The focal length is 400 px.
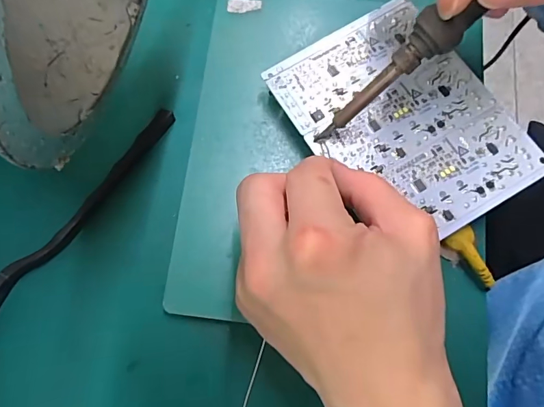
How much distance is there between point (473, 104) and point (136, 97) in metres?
0.201

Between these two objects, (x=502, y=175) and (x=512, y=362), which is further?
(x=512, y=362)

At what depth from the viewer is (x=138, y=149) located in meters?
0.240

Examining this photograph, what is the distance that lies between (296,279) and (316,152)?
0.105 metres

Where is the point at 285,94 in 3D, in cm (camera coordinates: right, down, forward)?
(0.8, -6.5, 24.0)

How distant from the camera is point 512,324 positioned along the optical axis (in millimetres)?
362

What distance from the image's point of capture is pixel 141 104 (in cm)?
24.8

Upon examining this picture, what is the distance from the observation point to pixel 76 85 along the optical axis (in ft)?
0.656

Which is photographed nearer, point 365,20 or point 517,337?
point 365,20

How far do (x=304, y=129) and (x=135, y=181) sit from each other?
0.345 feet

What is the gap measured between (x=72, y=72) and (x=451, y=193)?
21.1cm

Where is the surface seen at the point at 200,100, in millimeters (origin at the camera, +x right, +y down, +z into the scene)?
(-46, -66, 255)

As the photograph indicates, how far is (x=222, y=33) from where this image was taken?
270 mm

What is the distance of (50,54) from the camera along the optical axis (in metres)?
0.195

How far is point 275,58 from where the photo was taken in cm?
26.7

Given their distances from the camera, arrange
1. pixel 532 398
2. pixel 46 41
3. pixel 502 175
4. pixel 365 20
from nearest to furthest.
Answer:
pixel 46 41 → pixel 502 175 → pixel 365 20 → pixel 532 398

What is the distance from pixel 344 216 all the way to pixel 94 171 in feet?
0.511

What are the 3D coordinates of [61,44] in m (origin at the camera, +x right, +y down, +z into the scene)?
(-0.108, -0.082, 0.201)

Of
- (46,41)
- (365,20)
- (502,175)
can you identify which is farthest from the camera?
(365,20)

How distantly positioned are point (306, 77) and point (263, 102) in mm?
31

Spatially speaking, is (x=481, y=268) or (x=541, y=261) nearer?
(x=481, y=268)

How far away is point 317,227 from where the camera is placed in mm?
141

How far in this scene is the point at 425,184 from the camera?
225 millimetres
